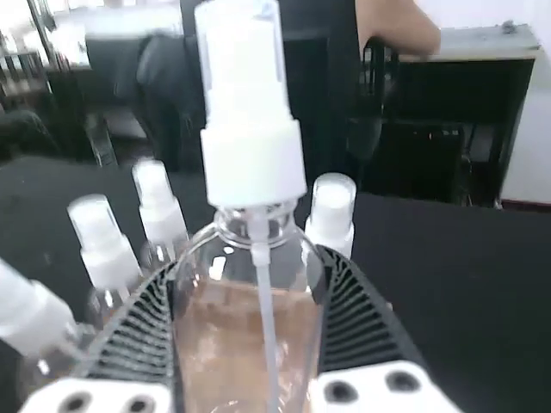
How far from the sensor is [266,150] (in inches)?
3.55

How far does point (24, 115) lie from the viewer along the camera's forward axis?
5.635 ft

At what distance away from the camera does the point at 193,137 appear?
75.2 centimetres

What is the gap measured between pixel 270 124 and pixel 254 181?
14 mm

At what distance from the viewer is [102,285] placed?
19.0 cm

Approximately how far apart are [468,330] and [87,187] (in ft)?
1.589

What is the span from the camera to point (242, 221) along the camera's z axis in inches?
3.91

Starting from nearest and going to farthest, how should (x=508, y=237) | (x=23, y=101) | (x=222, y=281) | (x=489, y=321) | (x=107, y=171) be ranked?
(x=222, y=281) → (x=489, y=321) → (x=508, y=237) → (x=107, y=171) → (x=23, y=101)

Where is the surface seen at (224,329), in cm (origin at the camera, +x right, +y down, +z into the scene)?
(-1.2, 3.4, 10.3)

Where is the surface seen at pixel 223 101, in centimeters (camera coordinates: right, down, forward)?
(-1.1, -2.3, 8.9)

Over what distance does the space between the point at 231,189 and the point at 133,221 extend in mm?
388

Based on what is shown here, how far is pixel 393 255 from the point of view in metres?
0.355

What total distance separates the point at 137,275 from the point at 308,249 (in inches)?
4.98

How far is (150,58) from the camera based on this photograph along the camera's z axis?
693 mm

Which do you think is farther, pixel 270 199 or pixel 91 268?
pixel 91 268

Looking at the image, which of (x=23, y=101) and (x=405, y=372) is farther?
(x=23, y=101)

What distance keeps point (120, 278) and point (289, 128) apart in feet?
0.453

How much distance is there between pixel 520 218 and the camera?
387 millimetres

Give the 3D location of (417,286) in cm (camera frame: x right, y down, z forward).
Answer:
(12.0, 7.0, 31.9)

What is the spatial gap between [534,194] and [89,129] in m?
1.952

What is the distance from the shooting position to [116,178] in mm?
554

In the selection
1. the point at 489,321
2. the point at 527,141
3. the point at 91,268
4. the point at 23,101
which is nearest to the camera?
the point at 91,268

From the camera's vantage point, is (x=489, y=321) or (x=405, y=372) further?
(x=489, y=321)
